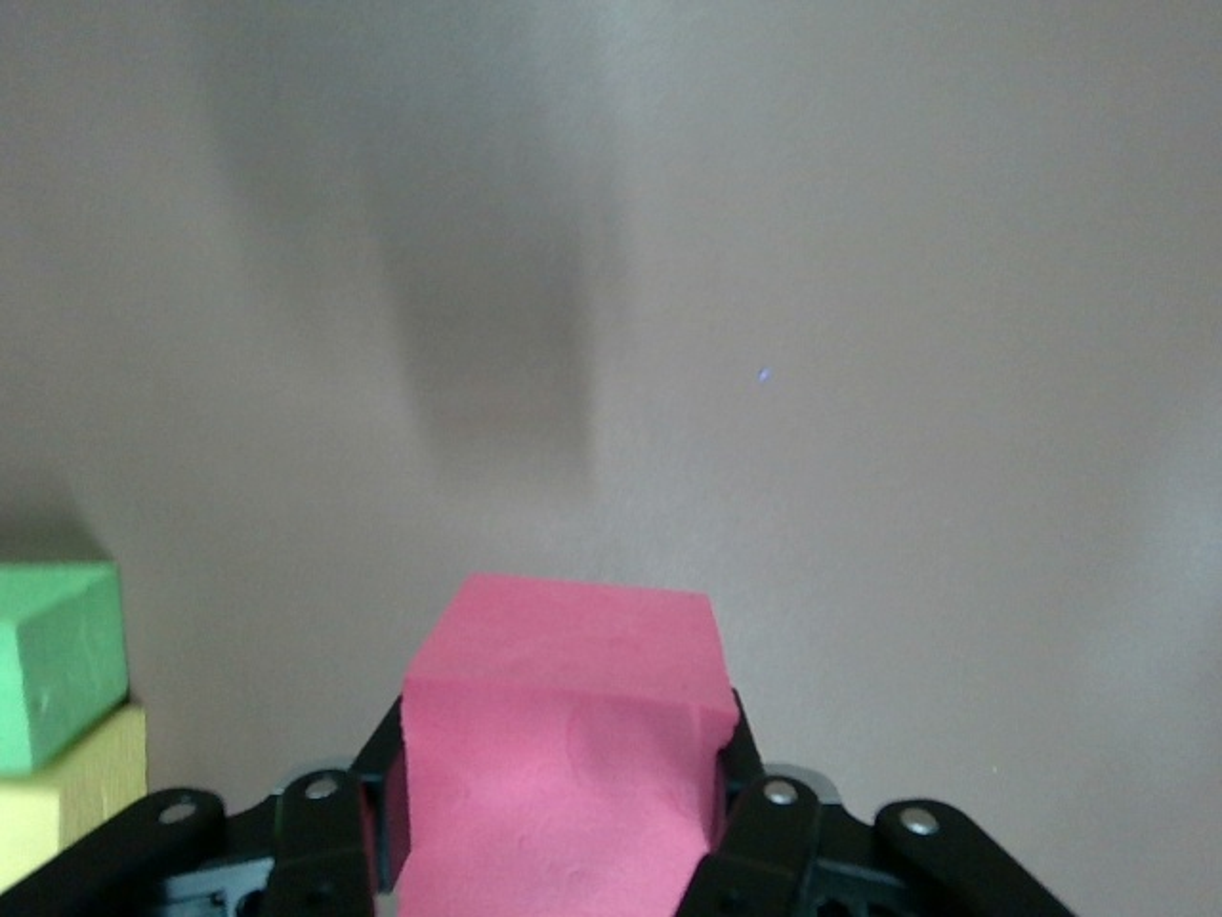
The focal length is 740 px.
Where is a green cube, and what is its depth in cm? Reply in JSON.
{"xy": [62, 610], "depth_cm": 28.1}
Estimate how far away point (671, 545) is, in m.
0.33
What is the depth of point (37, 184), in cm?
28.3
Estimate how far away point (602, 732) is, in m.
0.13
